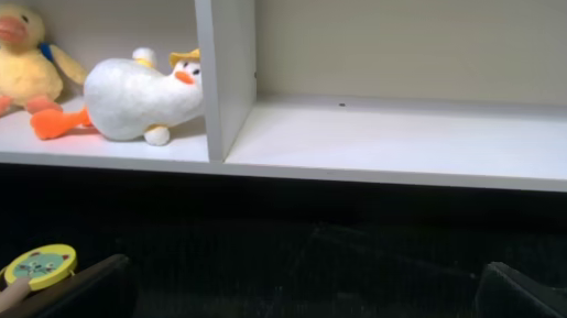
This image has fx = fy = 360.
**Question:** I need to know: is the point at (497, 172) nearer the camera than the point at (135, 239) is?
**Answer:** yes

**Question:** Is it the case that the point at (327, 298) lies farther from the camera than the point at (533, 141)?
**Answer:** no

**Question:** From where this photo was taken, how far away is the point at (1, 287)? No need to be exact. Use a full sentence.
**Answer:** From where the picture was taken, the point at (1, 287) is about 317 mm away.

**Question:** Where along the depth axis is the point at (152, 161), counting from the camera? No need to be exact. Use a full sentence.
**Answer:** The camera sees the point at (152, 161) at a depth of 323 mm.

**Question:** Along the viewing direction, how far away is the point at (209, 59)? No need to be exact. Use a full sentence.
**Answer:** The point at (209, 59) is at a depth of 290 mm.

**Question:** Give an estimate of the distance between the point at (1, 287) and the point at (152, 161). No need to be exact. Use a full sentence.
**Answer:** The Euclidean distance from the point at (1, 287) to the point at (152, 161) measures 161 mm.

**Question:** What's the distance between the point at (497, 172) and the point at (209, 59)? No need to be exact. Use a full sentence.
**Answer:** The vector from the point at (497, 172) to the point at (209, 59) has a length of 259 mm.

**Question:** Distance from the point at (327, 298) to the point at (135, 239)? No need to be exact. Use a full sentence.
**Answer:** As the crow flies, the point at (135, 239) to the point at (327, 298) is 199 mm.

